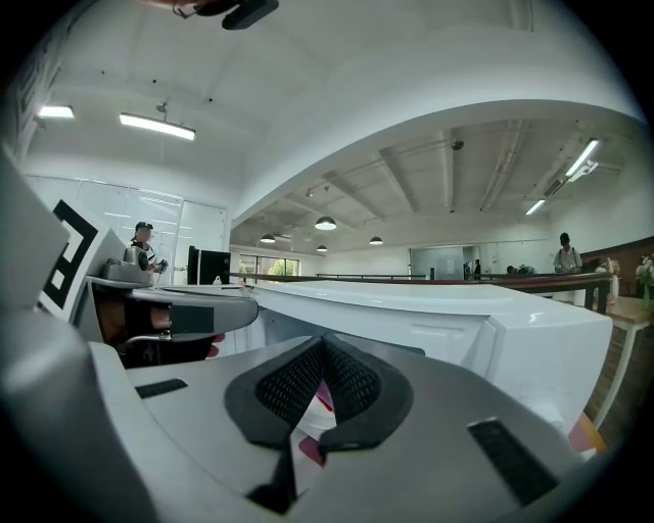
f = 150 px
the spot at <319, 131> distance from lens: 1.51 m
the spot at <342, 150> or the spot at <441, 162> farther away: The spot at <441, 162>
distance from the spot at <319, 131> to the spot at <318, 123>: 0.18 m
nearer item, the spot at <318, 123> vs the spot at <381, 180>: The spot at <318, 123>
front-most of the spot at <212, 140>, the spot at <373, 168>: The spot at <212, 140>
